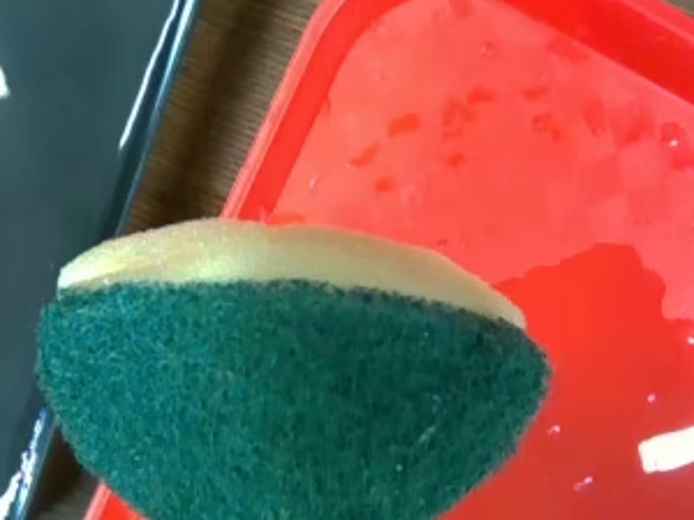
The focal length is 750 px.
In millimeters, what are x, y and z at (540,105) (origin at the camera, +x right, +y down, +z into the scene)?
(54, -44, 221)

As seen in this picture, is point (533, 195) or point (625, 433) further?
point (625, 433)

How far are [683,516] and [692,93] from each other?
13.8cm

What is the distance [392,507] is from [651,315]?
0.188 meters

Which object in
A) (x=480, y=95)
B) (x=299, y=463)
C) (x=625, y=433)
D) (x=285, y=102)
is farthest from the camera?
(x=625, y=433)

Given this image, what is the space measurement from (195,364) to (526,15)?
0.177 m

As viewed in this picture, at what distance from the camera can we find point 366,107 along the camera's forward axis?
0.701ft

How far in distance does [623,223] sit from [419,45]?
3.18 inches

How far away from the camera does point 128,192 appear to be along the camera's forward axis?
8.03 inches

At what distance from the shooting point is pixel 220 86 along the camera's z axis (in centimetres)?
20.9

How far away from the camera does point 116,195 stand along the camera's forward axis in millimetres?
208

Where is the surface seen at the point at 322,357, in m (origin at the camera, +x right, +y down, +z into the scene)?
(-0.002, 0.009, 0.069)

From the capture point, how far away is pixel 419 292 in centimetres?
7.3

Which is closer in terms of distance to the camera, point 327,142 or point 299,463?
point 299,463

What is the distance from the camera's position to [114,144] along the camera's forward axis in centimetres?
20.5

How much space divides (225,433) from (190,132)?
154 mm

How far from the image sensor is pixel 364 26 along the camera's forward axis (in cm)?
20.8

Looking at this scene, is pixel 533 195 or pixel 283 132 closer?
pixel 283 132

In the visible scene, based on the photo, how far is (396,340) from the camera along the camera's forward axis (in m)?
0.070

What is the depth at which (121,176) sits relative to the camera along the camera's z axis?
0.679 feet

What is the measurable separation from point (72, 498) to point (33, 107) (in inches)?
4.72

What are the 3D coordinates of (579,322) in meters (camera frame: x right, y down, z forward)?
(0.071, 0.019, 0.236)

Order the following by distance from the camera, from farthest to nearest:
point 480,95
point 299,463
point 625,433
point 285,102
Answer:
point 625,433 > point 480,95 > point 285,102 > point 299,463
